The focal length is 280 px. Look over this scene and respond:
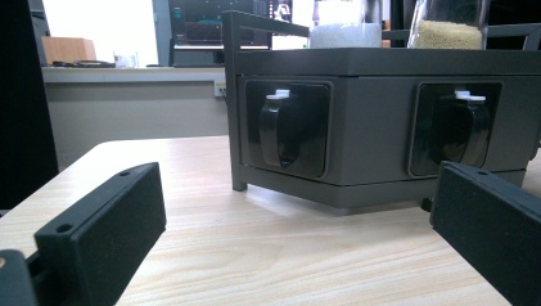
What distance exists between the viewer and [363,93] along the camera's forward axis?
0.622ft

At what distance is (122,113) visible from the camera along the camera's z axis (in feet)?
4.940

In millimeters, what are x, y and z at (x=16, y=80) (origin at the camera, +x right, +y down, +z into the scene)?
(-972, -278, 1059)

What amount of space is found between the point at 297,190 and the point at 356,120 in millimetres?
74

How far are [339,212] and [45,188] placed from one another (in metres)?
0.286

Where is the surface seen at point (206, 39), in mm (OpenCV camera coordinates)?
(-410, -727, 1780)

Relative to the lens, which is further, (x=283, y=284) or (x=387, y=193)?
(x=387, y=193)

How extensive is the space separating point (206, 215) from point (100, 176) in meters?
0.161

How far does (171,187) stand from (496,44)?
65.55 inches

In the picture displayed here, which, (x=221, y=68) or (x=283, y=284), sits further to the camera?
(x=221, y=68)

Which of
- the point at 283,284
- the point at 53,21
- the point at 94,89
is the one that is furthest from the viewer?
the point at 53,21

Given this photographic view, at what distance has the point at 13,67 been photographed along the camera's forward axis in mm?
1052

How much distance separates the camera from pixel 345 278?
157mm

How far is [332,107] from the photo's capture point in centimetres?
19.3

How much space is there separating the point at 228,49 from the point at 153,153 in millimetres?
223

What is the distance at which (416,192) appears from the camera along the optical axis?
228 mm

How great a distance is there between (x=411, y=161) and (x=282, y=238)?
0.116 metres

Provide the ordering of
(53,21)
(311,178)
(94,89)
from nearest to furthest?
(311,178) → (94,89) → (53,21)

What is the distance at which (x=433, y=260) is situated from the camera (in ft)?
0.567

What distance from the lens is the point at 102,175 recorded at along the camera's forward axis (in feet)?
1.020

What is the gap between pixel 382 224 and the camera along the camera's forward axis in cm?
21.4

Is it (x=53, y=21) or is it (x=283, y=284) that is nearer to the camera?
(x=283, y=284)

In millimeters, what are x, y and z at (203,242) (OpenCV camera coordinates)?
(-46, 61, 190)
